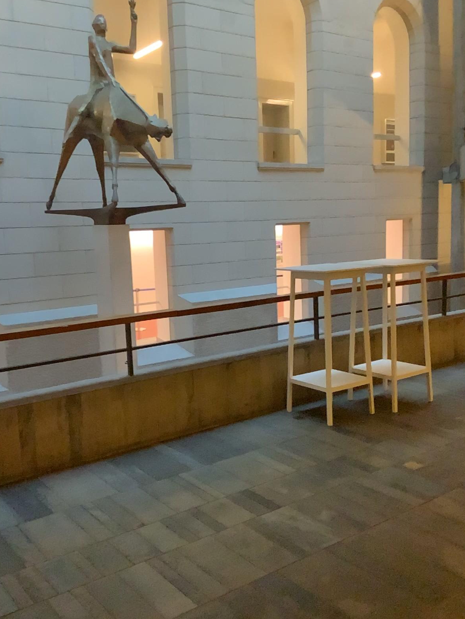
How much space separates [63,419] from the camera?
4111 millimetres

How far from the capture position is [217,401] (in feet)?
16.0

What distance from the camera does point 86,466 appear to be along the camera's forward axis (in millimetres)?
4153

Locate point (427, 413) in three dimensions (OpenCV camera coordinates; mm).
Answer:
(1496, 804, 4868)

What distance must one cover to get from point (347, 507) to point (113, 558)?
4.11ft

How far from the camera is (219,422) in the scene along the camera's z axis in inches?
193

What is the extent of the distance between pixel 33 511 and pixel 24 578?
2.28 ft

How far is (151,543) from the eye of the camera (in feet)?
10.0

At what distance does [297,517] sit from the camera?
10.8 feet

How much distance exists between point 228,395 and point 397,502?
5.90 feet

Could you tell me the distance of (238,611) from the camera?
2.52 metres

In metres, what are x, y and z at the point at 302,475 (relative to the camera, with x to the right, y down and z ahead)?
(0.43, 1.01, 3.83)

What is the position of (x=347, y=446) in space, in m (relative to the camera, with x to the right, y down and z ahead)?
(0.78, 0.93, 4.30)

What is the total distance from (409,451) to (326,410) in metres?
0.76

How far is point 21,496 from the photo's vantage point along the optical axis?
3.65m

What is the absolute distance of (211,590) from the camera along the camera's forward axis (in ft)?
8.75
